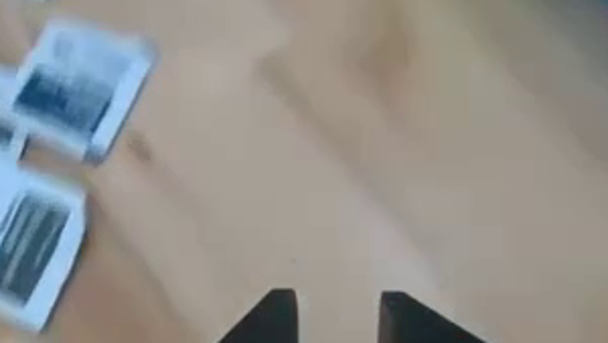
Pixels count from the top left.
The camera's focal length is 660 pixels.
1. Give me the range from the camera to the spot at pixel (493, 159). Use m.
From the lens, the spot at pixel (493, 159) is about 0.226 m away.
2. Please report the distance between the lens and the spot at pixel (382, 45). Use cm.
The spot at pixel (382, 45) has a depth from the camera of 24.8 cm.
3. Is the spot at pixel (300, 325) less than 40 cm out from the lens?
Yes.
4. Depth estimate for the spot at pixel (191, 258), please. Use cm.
The spot at pixel (191, 258) has a depth from the camera of 22.5 cm.
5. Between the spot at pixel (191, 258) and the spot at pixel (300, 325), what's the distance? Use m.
Measured point to point, the spot at pixel (191, 258) and the spot at pixel (300, 325) are 0.045 m apart.
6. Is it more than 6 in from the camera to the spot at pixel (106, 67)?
Yes.
